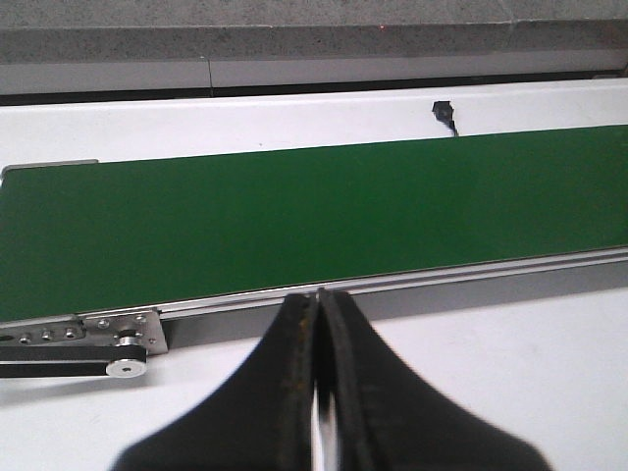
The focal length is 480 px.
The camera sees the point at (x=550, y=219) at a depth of 416 mm.
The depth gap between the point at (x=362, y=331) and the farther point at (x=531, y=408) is 281 mm.
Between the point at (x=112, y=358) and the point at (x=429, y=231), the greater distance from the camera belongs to the point at (x=429, y=231).
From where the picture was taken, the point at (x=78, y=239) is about 372 mm away.
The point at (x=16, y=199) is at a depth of 394 mm.
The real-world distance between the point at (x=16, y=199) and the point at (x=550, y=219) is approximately 446 mm.
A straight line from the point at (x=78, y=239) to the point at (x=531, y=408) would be 374 mm long.
